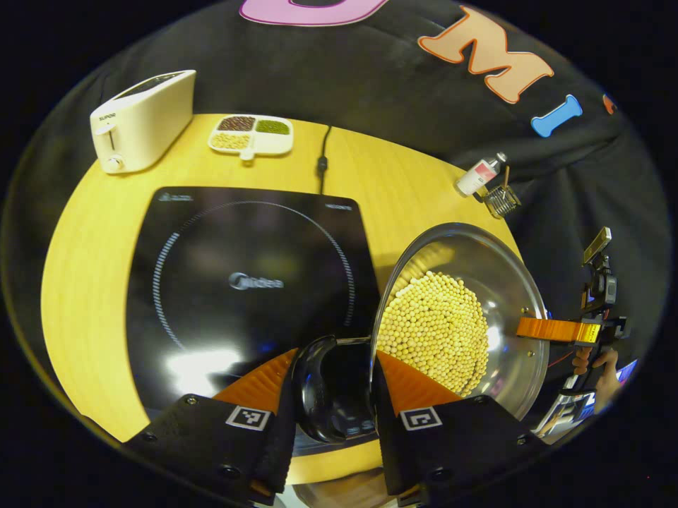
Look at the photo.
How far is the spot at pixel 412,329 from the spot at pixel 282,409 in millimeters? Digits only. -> 154
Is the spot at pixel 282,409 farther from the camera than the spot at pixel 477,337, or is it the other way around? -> spot at pixel 477,337
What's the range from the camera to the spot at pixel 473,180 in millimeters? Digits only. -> 488
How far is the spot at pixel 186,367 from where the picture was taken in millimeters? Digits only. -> 129
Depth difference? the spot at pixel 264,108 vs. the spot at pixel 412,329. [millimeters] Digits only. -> 183
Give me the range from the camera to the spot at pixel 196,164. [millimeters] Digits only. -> 288
